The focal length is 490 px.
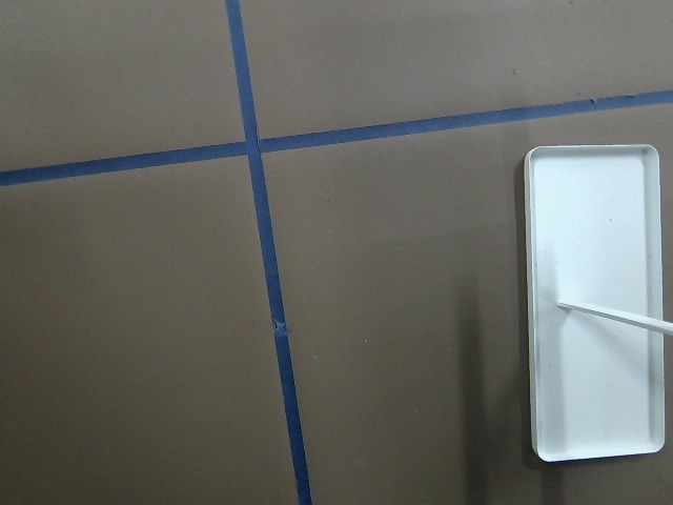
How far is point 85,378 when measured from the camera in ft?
1.149

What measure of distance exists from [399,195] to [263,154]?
10.5cm

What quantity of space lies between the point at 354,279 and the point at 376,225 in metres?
0.044

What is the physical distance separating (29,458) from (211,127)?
0.270 meters

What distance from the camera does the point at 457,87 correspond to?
371mm

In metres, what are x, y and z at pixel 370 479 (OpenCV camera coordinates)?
(0.025, 0.169, 0.370)

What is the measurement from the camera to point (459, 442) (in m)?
0.375

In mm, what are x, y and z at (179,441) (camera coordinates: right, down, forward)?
(-115, 136, 357)

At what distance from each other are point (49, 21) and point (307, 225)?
23.2 cm

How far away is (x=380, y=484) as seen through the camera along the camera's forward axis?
1.215ft

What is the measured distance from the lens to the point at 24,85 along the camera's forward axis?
0.344m

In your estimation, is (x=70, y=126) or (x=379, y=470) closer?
(x=70, y=126)

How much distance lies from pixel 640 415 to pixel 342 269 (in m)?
0.264

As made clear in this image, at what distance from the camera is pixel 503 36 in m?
0.374

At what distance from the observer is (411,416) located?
14.63 inches

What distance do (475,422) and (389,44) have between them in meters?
0.294

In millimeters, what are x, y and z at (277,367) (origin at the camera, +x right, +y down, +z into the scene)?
(-44, 83, 362)

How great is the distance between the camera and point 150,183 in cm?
35.2

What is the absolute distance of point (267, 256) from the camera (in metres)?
0.361
